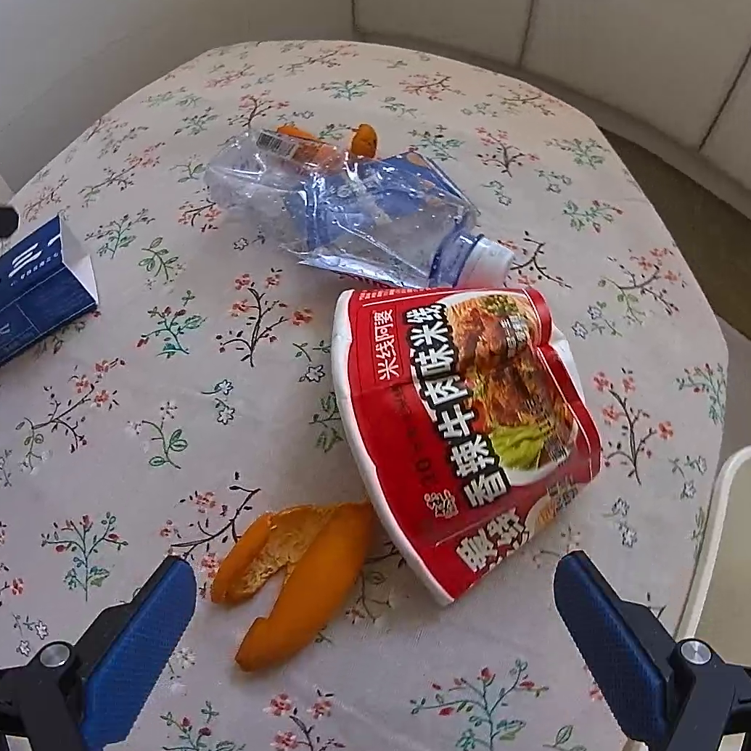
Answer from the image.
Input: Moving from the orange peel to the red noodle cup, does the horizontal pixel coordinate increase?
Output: yes
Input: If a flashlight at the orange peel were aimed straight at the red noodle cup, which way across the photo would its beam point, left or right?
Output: right
